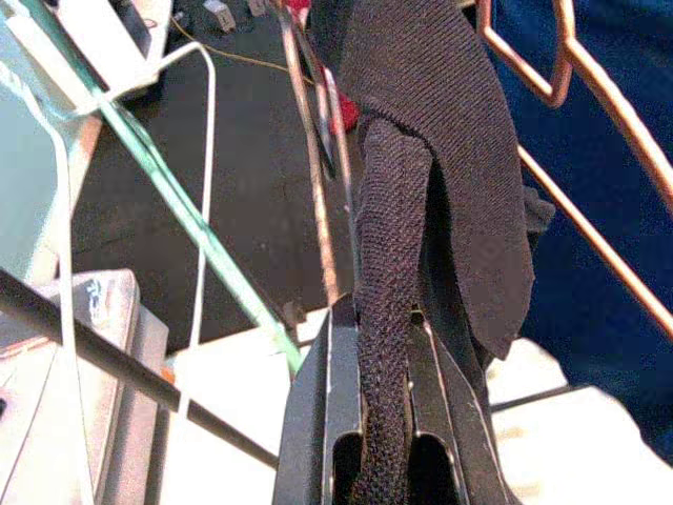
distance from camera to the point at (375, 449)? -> 2.6 inches
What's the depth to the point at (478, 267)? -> 4.9 inches
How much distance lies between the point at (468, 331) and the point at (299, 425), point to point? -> 3.3 inches
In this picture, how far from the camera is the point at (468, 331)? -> 5.3 inches
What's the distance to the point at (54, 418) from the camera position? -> 26.8 inches
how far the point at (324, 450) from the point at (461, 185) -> 2.7 inches
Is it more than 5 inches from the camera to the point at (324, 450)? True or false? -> false
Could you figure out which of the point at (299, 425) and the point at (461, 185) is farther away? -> the point at (461, 185)
